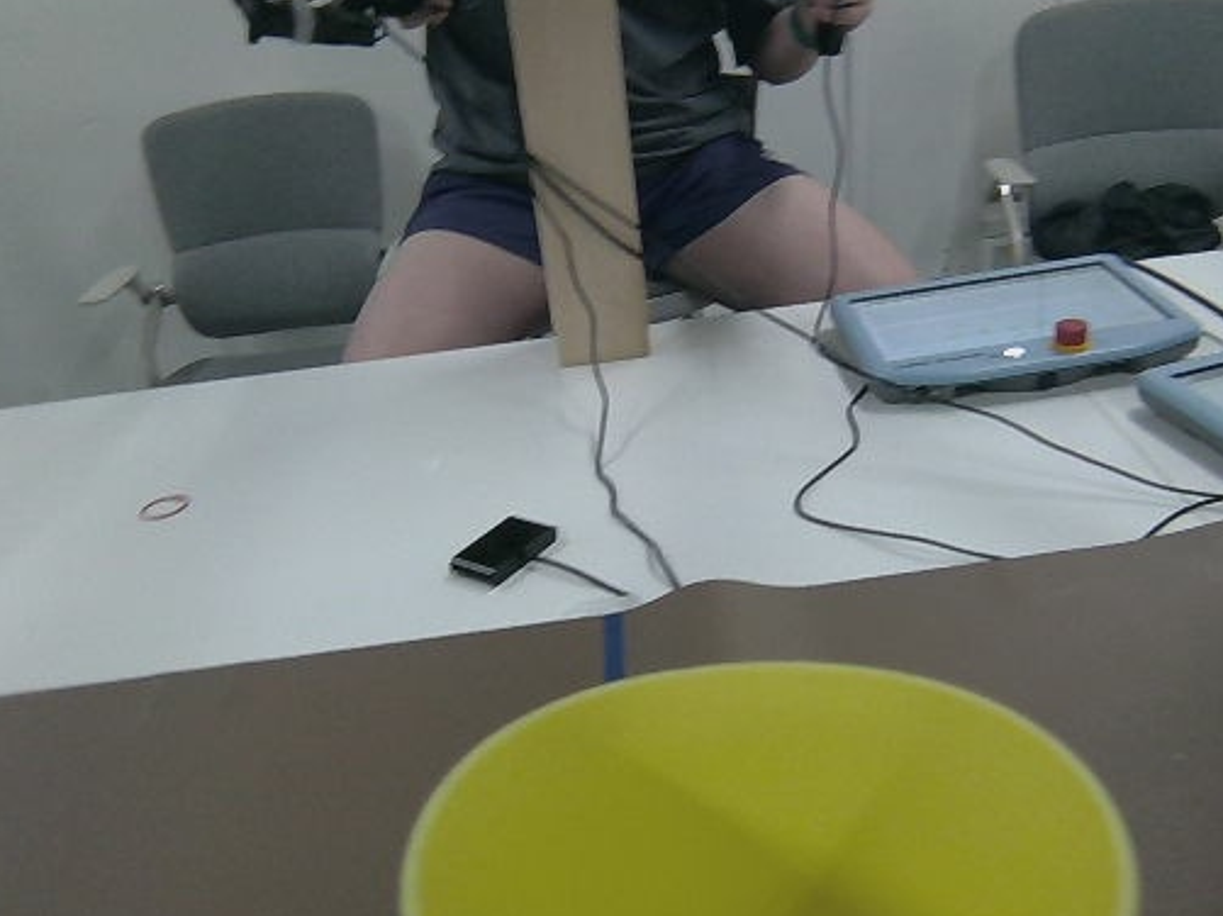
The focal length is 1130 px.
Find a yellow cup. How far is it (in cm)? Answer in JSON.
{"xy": [761, 870], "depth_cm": 13.1}
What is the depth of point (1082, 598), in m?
0.549
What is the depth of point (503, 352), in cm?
118.4
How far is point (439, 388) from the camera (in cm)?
112.2
